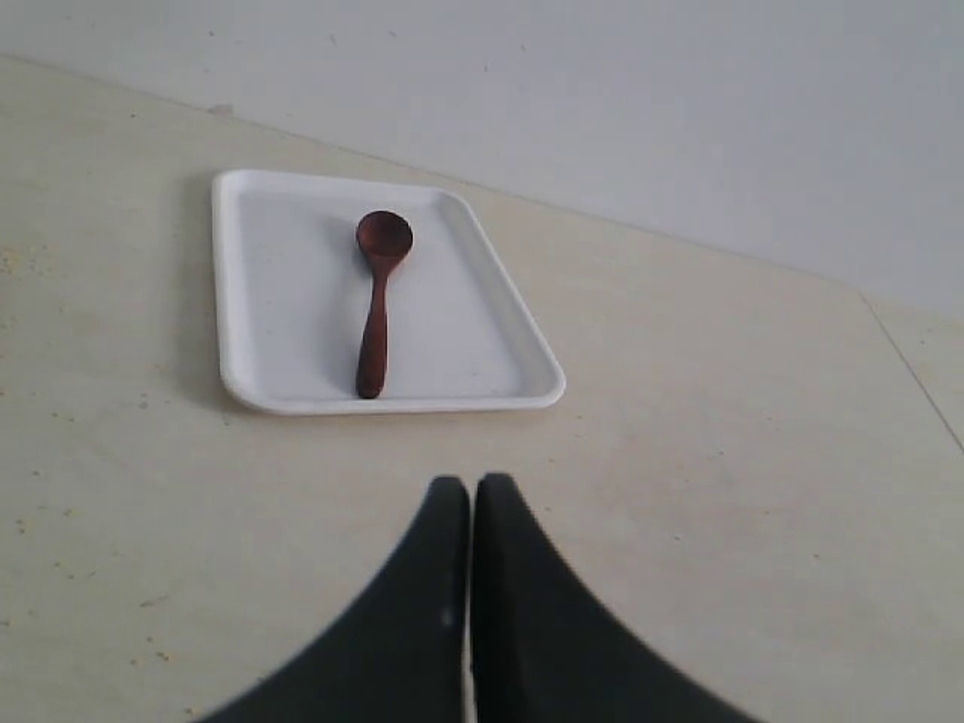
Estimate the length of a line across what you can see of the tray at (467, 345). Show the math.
Real size ≈ 19.8 cm
Edges: (217, 292), (517, 292)
Size in pixels = 517 - 217 = 300 px
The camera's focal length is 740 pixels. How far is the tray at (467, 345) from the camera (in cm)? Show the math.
Depth = focal length · real size / size in pixels = 740 · 19.8 / 300 = 48.8 cm
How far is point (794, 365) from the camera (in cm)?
56.1
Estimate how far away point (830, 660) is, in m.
0.348
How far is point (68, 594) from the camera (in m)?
0.280
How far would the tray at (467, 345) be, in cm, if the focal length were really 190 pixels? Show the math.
Depth = focal length · real size / size in pixels = 190 · 19.8 / 300 = 12.5 cm
